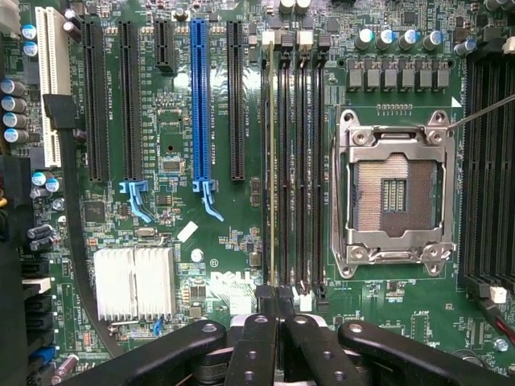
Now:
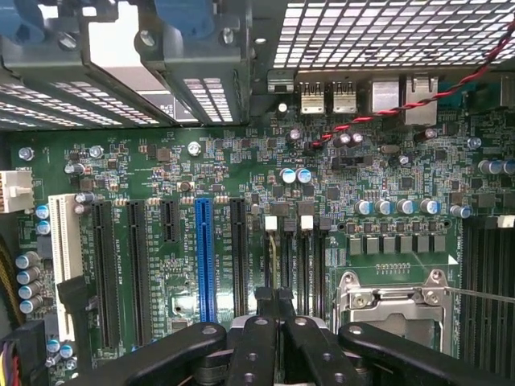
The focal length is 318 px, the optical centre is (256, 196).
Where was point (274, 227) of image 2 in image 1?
[272, 43]
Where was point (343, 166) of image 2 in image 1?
out of view
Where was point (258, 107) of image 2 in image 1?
out of view
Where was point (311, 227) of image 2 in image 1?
[309, 44]
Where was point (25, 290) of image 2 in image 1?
[10, 117]
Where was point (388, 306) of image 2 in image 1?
[389, 145]
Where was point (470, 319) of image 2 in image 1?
[473, 163]
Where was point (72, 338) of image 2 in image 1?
[58, 164]
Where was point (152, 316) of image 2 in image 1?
[143, 155]
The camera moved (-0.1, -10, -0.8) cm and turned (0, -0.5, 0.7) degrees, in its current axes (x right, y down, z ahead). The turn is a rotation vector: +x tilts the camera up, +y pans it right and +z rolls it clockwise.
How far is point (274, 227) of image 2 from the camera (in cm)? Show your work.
Same point in image 1: (272, 43)
Lens distortion: small
Corrected for the turn = (272, 43) rotated by (0, 0.5, -0.7) degrees = (273, 43)
Parallax in y = 43 - 227 = -184 px
Pixels from centre = 43 - 196 = -153 px
Depth = (focal length * move down - pixels from centre * move ahead) / parallax = (318 * (-10) - (-153) * (-0.8)) / (-184) = (-3180 - 122.4) / (-184) = -3302.4 / (-184) = 17.9 cm
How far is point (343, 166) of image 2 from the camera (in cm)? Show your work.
Same point in image 1: out of view, so can't triangulate
Depth ≈ 18.2 cm
